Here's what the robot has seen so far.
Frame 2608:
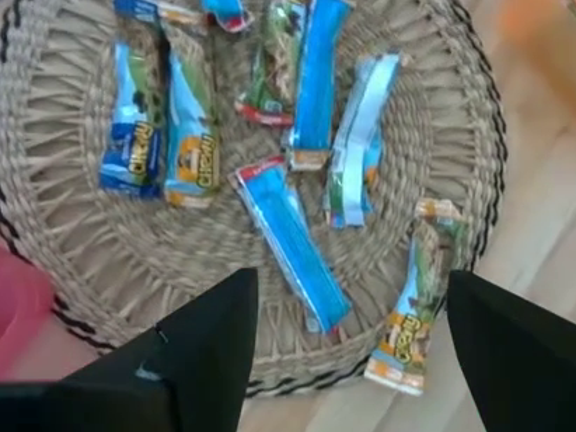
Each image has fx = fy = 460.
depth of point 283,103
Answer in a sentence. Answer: The camera is 30.3 centimeters from point 283,103.
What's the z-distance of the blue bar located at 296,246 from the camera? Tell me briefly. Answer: Maybe 30.0 centimeters.
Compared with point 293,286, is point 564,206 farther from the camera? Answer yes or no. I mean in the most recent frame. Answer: Yes
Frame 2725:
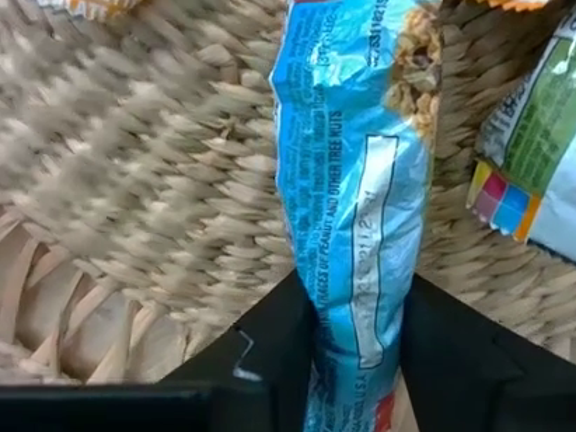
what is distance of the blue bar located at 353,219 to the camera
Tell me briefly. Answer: Approximately 7.8 centimeters.
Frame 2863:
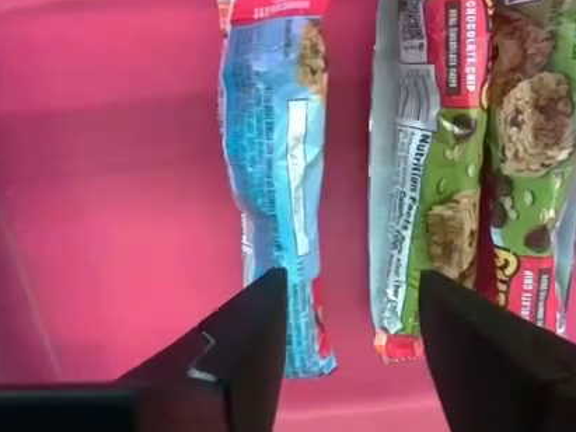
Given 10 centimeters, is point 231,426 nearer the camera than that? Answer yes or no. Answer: Yes
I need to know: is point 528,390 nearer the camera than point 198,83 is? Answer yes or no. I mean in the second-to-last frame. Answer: Yes
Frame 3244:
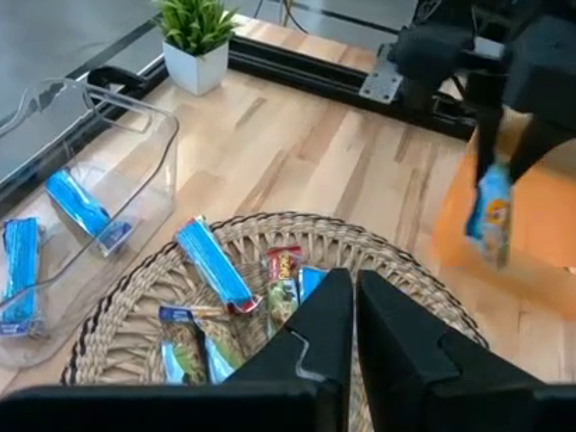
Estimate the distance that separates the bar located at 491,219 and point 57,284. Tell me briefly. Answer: Close to 38.3 centimeters.
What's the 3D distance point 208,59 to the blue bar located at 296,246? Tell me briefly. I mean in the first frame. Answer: About 13.7 centimeters.
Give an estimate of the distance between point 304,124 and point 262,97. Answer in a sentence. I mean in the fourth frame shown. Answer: It's about 8.4 centimeters.
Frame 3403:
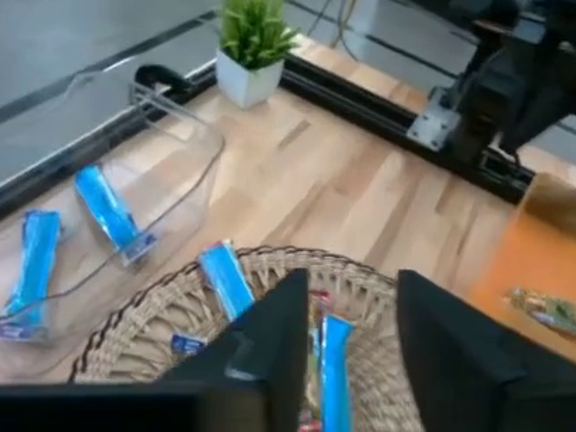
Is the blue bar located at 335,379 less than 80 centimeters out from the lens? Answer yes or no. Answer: Yes
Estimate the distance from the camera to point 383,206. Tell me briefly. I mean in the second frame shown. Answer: Estimated at 7.7 centimeters.
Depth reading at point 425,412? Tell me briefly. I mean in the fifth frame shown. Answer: Roughly 8.5 centimeters.
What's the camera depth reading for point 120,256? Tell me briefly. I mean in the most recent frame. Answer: About 42.9 centimeters from the camera.
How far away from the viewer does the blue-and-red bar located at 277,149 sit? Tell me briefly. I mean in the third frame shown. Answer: Looks like 13.4 centimeters.
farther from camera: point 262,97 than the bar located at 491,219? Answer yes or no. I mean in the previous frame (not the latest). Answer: Yes
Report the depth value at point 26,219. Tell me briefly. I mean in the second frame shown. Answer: Estimated at 11.7 centimeters.
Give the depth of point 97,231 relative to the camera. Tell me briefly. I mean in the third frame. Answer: Around 17.4 centimeters.
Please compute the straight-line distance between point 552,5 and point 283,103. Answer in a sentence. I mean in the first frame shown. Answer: It's about 21.4 centimeters.
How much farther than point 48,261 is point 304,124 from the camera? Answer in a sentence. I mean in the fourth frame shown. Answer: I'd say 18.6 centimeters.
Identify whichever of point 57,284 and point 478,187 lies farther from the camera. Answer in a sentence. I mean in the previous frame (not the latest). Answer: I'd go with point 57,284.
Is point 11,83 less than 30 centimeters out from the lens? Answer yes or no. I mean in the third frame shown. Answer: Yes
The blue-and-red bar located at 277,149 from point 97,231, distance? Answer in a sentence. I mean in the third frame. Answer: That's roughly 8.3 centimeters.
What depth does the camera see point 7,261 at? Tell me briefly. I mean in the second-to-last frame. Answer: 42.4 centimeters, roughly.
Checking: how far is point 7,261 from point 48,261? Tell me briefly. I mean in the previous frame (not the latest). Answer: Straight line: 3.5 centimeters.
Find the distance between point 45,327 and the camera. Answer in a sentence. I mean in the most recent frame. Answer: I'd say 37.4 centimeters.
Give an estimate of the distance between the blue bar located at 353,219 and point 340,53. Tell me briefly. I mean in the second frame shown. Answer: Just about 2.8 centimeters.
